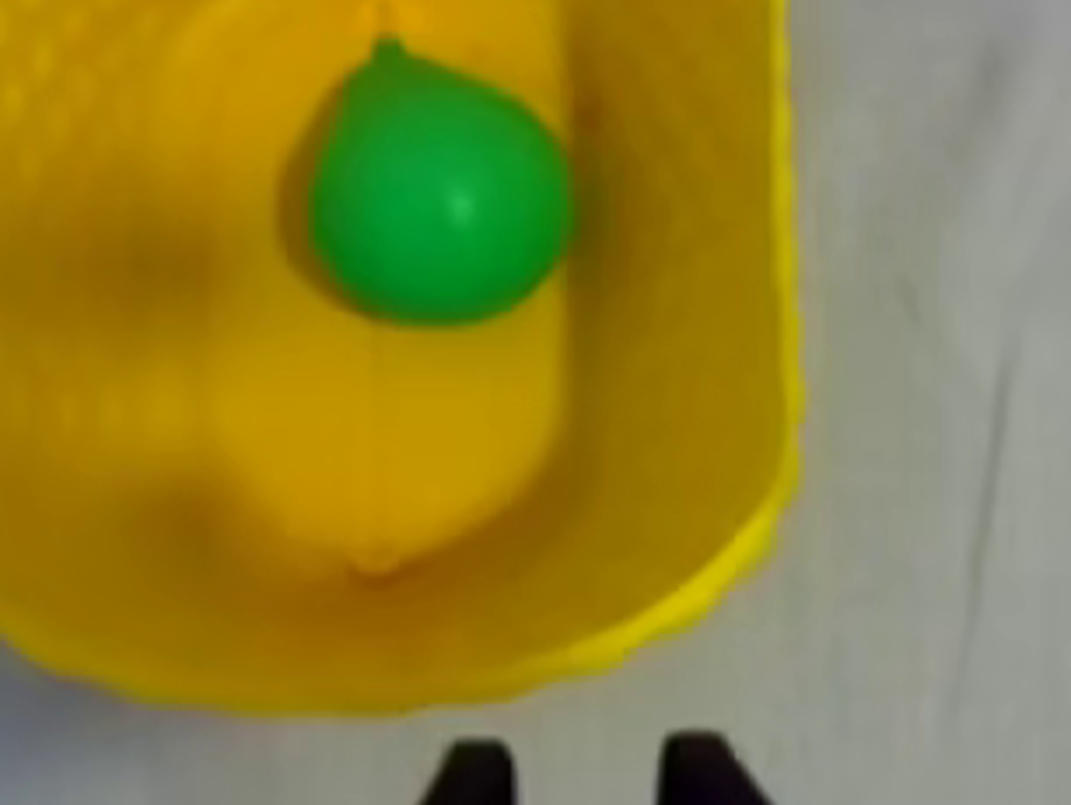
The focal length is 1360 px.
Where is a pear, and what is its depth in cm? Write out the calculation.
Pixel: (435, 190)
Endpoints: (319, 143), (554, 260)
Size in pixels = sqrt((554 - 319)**2 + (260 - 143)**2) = 263 px
Physical size ~ 6.8 cm
Distance = focal length * physical size / size in pixels = 1360 * 6.8 / 263 = 35.2 cm
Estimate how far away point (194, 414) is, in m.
0.369
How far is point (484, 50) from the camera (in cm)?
38.1
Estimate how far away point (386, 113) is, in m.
0.328
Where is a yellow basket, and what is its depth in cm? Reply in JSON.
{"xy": [92, 390], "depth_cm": 33.7}
